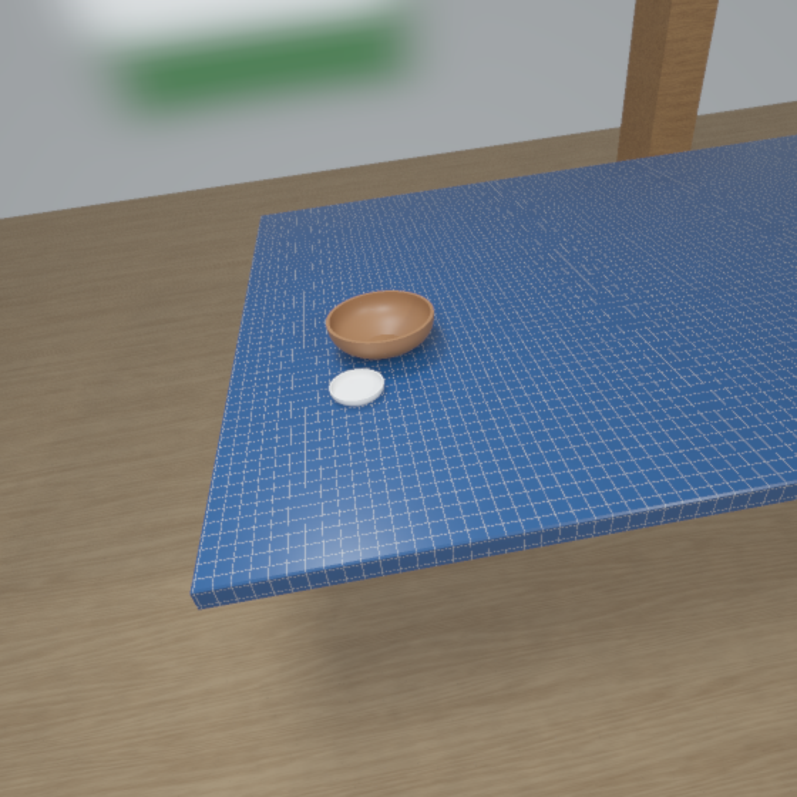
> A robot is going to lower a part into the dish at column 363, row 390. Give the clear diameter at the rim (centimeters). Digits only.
6.9
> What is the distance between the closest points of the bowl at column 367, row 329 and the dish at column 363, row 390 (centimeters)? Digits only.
1.7
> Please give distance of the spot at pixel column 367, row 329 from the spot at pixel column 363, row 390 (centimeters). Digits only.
15.4
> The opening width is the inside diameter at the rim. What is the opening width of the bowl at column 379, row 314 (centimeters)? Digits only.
14.8
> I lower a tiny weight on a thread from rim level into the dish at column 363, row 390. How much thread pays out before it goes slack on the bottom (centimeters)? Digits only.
1.1
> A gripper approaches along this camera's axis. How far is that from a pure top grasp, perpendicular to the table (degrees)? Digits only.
54
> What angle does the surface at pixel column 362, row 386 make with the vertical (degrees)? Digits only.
90
